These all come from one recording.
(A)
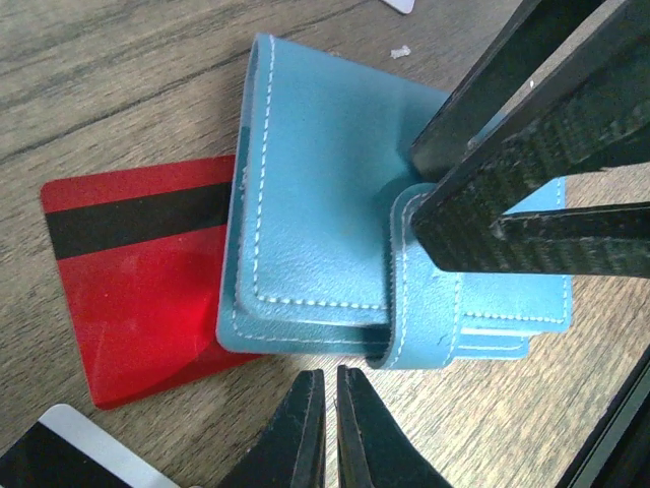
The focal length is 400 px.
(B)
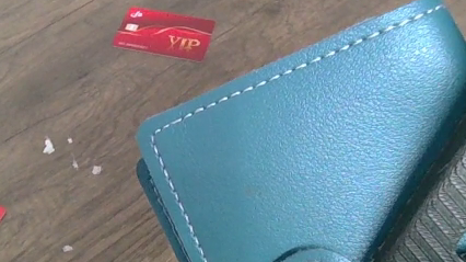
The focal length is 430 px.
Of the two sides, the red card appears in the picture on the left.
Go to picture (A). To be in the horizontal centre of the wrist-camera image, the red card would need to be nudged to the right.
